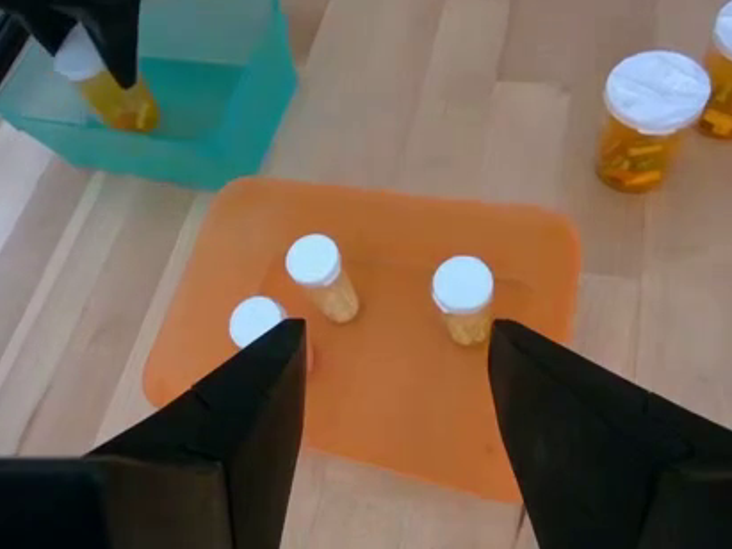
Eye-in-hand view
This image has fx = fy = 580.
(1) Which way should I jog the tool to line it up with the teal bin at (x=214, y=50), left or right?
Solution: left
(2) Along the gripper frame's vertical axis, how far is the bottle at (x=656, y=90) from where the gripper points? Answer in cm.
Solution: 3.6 up
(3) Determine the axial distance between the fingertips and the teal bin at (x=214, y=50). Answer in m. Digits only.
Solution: 0.374
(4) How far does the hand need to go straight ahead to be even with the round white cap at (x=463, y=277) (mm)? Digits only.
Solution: 144
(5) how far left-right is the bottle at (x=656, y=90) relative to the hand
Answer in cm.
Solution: 14.1 to the right
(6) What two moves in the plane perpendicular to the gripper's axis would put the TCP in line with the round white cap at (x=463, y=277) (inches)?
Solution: 1.7 to the right; 1.7 down
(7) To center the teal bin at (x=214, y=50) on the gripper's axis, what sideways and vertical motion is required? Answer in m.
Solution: 0.111 to the left; 0.052 up
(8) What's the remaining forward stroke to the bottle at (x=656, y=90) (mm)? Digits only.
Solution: 192
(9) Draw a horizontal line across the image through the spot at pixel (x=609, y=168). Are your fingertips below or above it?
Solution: below
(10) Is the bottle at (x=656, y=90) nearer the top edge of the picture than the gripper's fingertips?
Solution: yes
